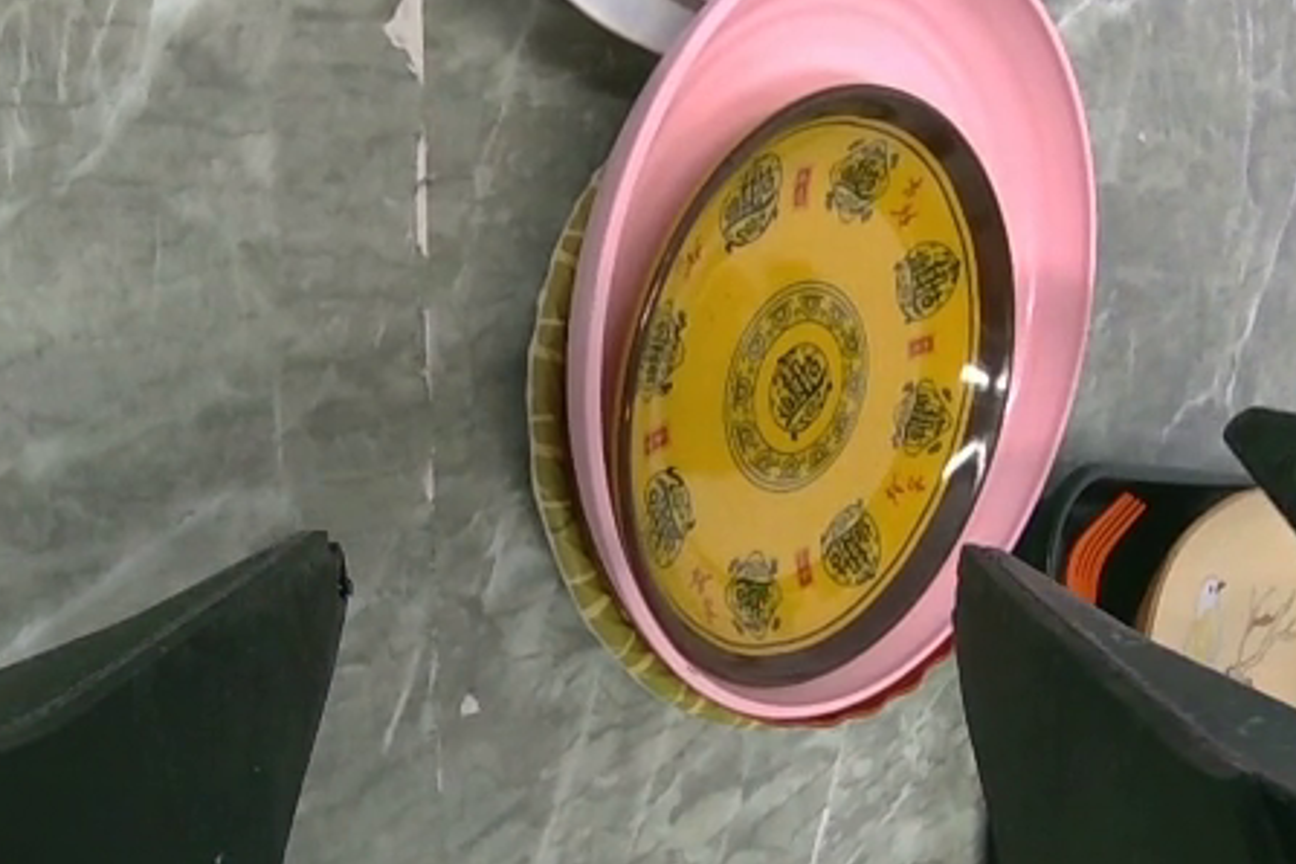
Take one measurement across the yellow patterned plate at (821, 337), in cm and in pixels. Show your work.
True size ≈ 14.9 cm
Edge pixels: (724, 676), (903, 97)
Size in pixels = sqrt((903 - 724)^2 + (676 - 97)^2) = 606 px
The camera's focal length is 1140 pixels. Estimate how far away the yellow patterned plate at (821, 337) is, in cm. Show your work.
Depth = focal length * true size / size in pixels = 1140 * 14.9 / 606 = 28.0 cm
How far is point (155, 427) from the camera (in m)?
0.229
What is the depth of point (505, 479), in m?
0.282
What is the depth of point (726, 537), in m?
0.286
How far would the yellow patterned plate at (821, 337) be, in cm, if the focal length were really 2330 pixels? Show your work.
Depth = focal length * true size / size in pixels = 2330 * 14.9 / 606 = 57.3 cm
